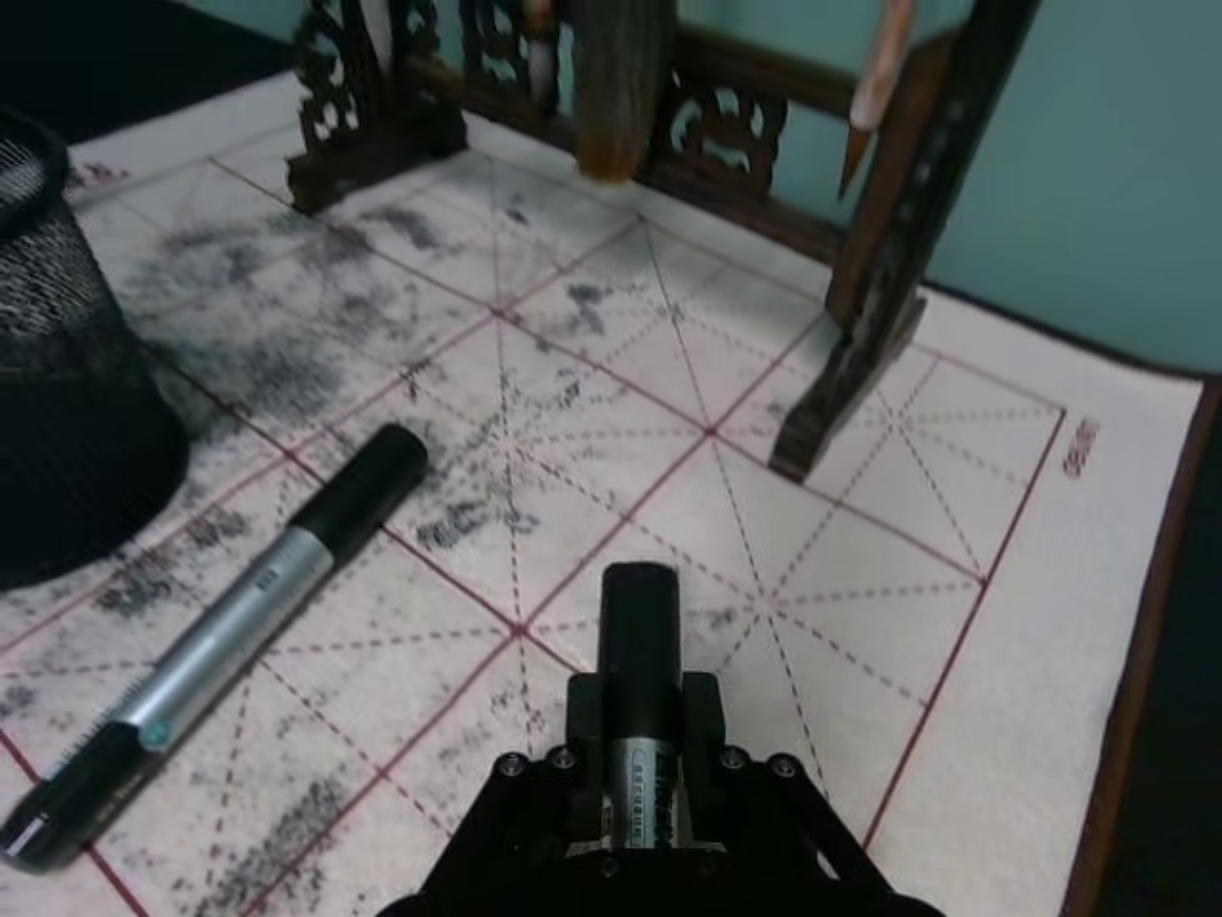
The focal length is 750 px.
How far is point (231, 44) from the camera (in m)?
0.459
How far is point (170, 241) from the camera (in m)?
0.318
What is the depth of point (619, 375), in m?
0.276
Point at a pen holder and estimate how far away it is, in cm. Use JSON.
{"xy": [58, 381], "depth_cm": 18.1}
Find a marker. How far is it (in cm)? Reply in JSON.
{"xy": [231, 642], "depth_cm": 18.4}
